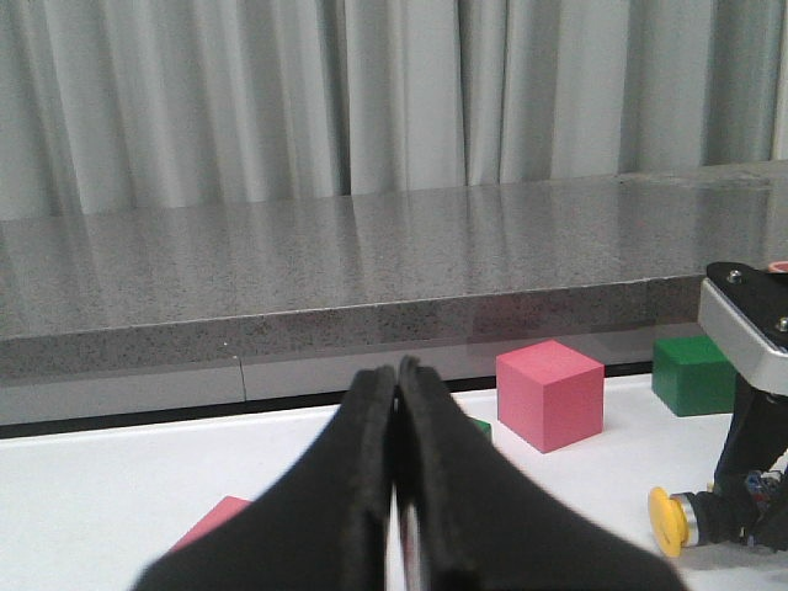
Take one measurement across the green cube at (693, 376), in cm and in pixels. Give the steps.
Actual size ≈ 6.7 cm
Opposite edges: (693, 336), (693, 414)
Size in pixels = 414 - 336 = 78 px
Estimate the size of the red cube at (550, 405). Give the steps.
Actual size ≈ 9.4 cm
Opposite edges: (550, 340), (550, 451)
Size in pixels = 451 - 340 = 111 px
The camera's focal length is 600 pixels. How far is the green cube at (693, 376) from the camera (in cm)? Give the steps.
Distance from the camera = focal length * actual size / size in pixels = 600 * 6.7 / 78 = 51.5 cm
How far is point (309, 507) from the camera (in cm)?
6.6
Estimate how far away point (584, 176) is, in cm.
118.4
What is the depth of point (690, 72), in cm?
115.1
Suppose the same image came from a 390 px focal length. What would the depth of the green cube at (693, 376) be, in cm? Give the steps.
Distance from the camera = focal length * actual size / size in pixels = 390 * 6.7 / 78 = 33.5 cm
